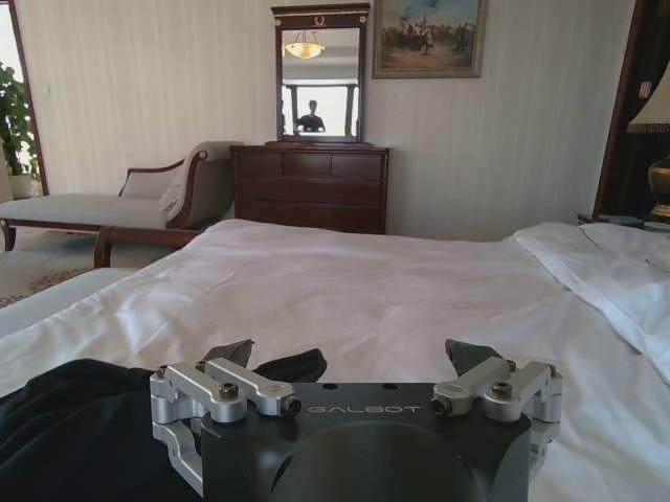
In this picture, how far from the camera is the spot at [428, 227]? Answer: Roughly 3.341 metres.
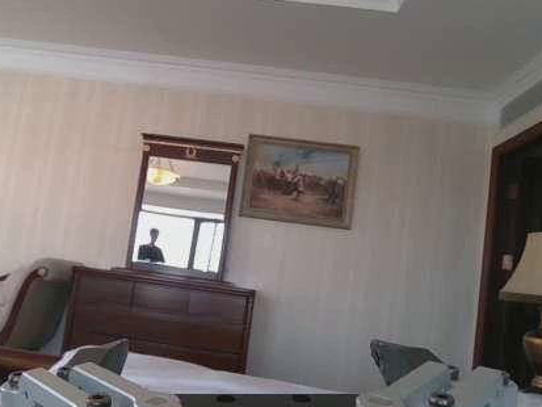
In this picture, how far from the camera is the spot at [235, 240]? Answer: Roughly 3.642 metres.
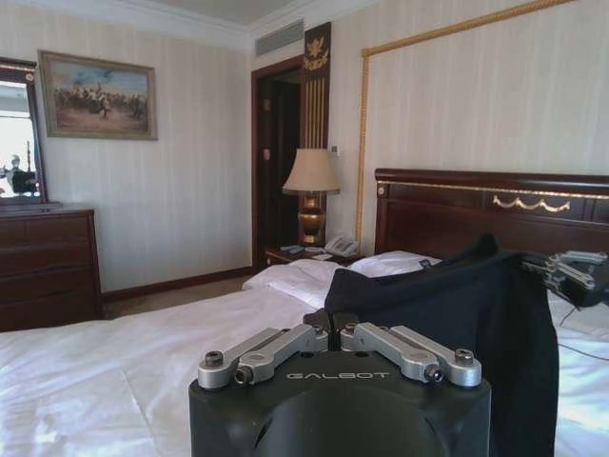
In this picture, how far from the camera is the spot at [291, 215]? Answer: Roughly 3.945 metres.
